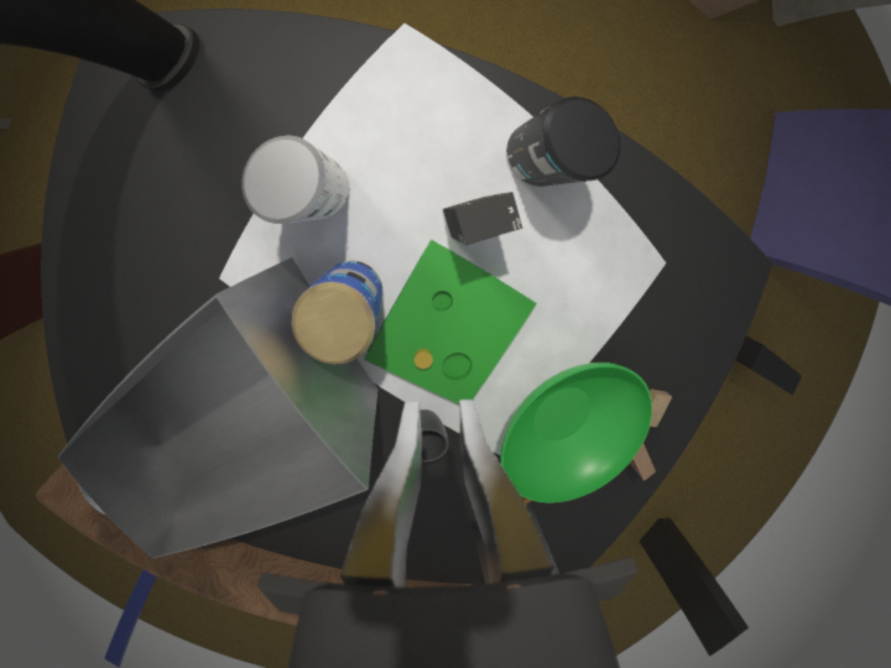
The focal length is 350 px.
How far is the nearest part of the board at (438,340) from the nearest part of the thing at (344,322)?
1.3 cm
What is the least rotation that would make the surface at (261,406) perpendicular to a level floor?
90 deg
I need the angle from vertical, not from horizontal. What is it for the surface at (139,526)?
0 deg
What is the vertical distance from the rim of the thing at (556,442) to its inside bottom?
6.5 cm
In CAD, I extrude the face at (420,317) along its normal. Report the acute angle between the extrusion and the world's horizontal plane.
90 deg
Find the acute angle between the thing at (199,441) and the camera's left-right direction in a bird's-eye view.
28 deg
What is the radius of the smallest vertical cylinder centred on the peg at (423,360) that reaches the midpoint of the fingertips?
6.3 cm
